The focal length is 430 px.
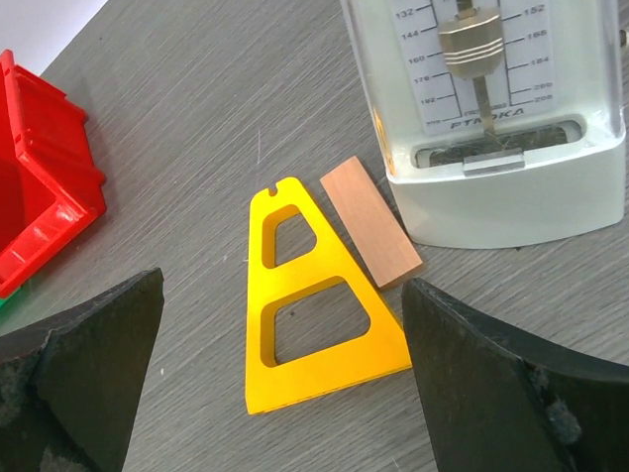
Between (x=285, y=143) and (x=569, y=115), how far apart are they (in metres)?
0.180

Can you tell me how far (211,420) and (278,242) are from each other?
0.115 m

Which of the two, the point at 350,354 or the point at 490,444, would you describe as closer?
the point at 490,444

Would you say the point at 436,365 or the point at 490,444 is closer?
the point at 490,444

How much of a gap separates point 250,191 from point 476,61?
0.193 meters

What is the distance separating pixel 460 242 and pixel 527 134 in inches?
2.82

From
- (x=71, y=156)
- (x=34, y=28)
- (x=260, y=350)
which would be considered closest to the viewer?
(x=260, y=350)

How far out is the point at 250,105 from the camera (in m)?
0.315

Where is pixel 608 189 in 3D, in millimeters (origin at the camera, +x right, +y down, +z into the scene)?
(110, -17, 166)

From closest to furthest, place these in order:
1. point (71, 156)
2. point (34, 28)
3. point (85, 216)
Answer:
point (85, 216) → point (71, 156) → point (34, 28)

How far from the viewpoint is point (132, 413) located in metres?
0.122

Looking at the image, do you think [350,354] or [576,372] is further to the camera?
[350,354]

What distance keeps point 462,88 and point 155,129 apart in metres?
0.289

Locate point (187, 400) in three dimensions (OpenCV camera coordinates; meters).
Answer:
(-0.080, 0.104, 0.265)

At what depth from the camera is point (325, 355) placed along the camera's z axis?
0.713ft

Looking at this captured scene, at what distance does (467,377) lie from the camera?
99mm

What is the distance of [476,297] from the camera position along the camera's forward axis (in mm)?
209

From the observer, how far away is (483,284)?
0.210 metres

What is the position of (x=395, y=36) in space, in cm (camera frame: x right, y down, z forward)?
(2.3, -5.8, 12.5)

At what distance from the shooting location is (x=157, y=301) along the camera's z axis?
0.145m

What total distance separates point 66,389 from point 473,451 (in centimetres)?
8.8

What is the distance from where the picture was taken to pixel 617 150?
0.146 m

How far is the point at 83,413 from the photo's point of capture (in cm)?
9.1
